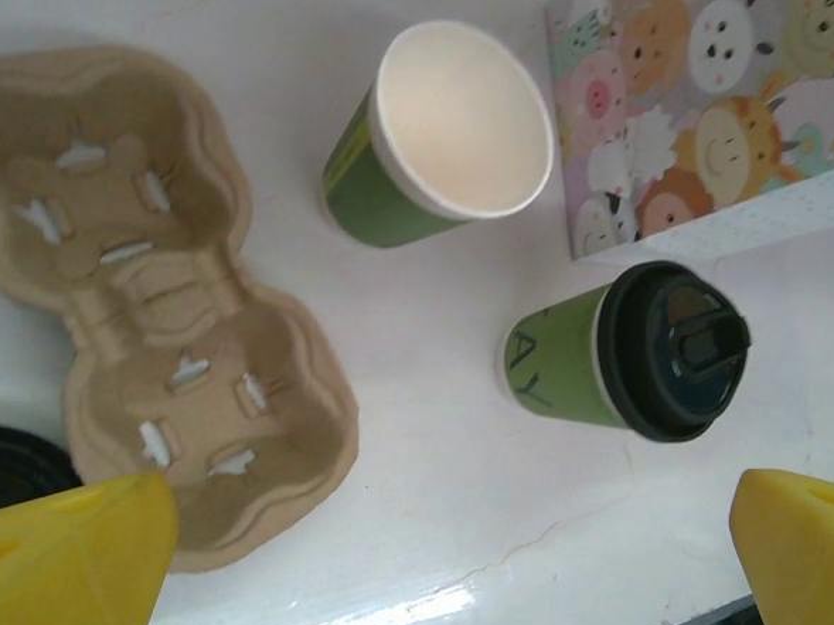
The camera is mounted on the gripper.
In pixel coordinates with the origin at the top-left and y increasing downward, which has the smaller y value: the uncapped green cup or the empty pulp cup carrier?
the uncapped green cup
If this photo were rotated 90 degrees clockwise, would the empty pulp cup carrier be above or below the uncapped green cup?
above
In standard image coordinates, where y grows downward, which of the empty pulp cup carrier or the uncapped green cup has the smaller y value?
the uncapped green cup
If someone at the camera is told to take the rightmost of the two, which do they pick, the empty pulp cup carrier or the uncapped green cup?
the uncapped green cup
